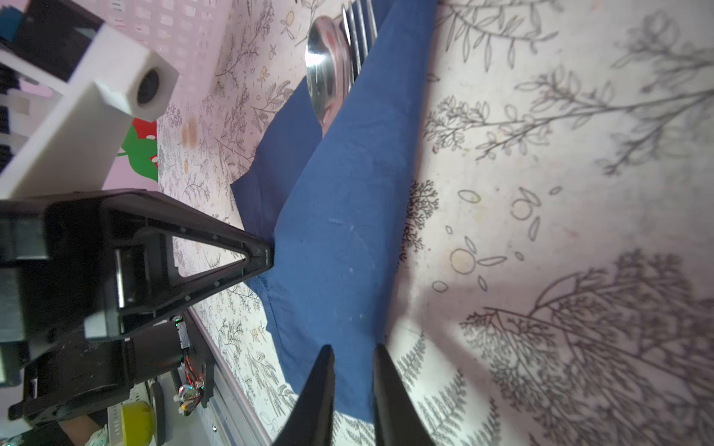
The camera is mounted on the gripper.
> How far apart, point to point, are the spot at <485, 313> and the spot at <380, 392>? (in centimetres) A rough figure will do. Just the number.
5
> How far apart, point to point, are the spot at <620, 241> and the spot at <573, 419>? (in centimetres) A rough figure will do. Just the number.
5
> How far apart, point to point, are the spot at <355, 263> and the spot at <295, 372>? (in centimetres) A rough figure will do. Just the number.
9
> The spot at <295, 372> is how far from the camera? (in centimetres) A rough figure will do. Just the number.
16
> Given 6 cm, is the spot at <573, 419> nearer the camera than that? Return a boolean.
False
